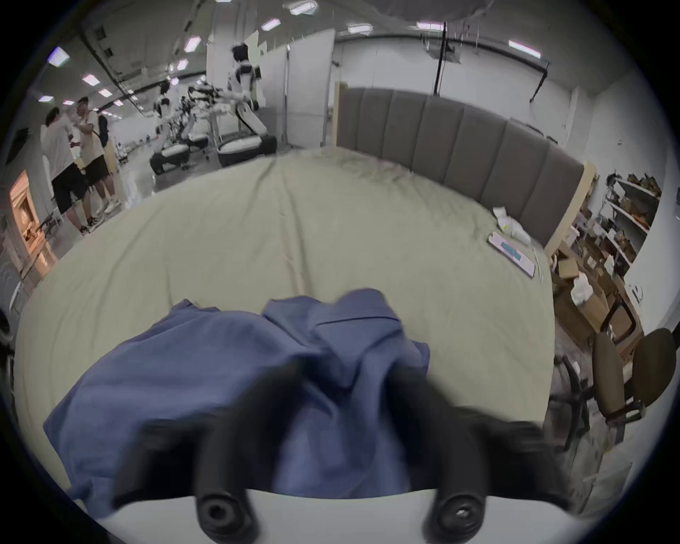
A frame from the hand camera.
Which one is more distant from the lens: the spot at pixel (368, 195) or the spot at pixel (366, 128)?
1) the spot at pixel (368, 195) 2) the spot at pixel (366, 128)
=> 2
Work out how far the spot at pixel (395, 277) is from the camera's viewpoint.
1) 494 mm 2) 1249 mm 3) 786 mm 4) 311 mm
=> 4
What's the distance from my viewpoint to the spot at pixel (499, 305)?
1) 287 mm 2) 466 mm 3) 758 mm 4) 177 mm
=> 1
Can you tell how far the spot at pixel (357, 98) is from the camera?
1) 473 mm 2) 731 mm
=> 2
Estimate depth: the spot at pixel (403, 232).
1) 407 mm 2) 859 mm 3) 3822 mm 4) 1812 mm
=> 1
